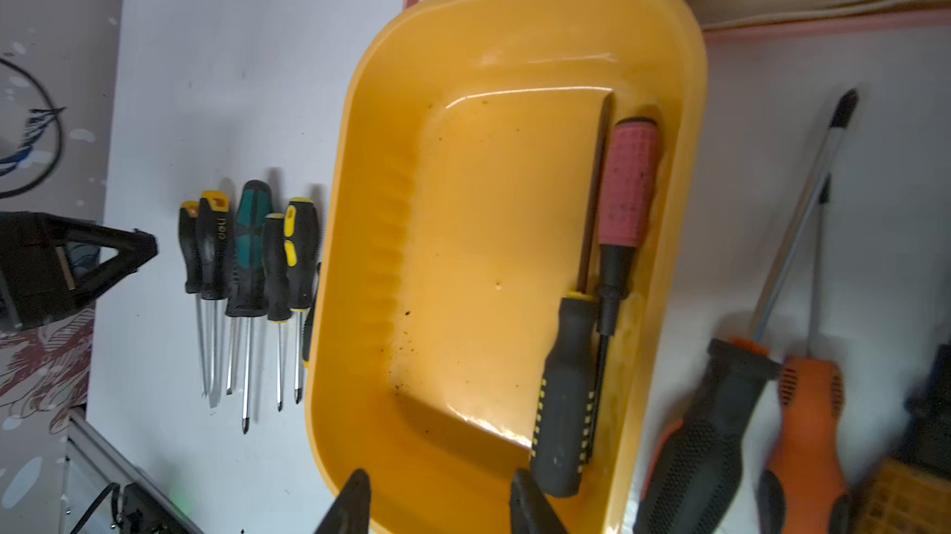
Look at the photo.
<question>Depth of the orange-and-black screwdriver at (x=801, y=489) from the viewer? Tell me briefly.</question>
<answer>About 5.4 inches.</answer>
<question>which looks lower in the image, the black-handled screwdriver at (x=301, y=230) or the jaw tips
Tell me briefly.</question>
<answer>In the image, the jaw tips appear lower than the black-handled screwdriver at (x=301, y=230).</answer>
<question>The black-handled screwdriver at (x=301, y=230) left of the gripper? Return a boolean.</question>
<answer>True</answer>
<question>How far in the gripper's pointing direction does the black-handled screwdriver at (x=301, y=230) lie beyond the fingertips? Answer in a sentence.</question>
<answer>The black-handled screwdriver at (x=301, y=230) is 7.7 inches ahead.</answer>
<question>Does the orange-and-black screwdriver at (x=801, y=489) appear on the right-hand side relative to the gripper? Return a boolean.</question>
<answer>True</answer>
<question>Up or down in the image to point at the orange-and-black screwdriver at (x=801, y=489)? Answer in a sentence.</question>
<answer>The answer is down.</answer>
